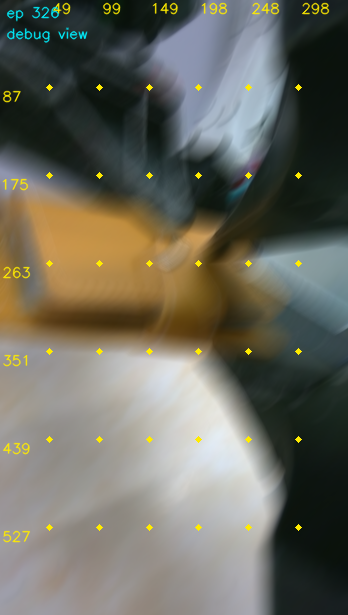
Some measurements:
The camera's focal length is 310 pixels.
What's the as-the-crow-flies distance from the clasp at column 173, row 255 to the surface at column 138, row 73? 116 mm
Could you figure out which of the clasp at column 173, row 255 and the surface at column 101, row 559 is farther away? The surface at column 101, row 559
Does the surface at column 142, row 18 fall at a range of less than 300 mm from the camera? Yes
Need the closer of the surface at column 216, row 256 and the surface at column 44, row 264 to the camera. The surface at column 44, row 264
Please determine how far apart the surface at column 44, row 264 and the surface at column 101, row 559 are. 163 mm
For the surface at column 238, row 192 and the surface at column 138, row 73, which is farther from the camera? The surface at column 238, row 192
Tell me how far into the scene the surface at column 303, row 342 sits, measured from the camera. 344 mm
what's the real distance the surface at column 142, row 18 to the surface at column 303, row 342 320 mm
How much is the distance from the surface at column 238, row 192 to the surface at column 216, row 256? 278 mm
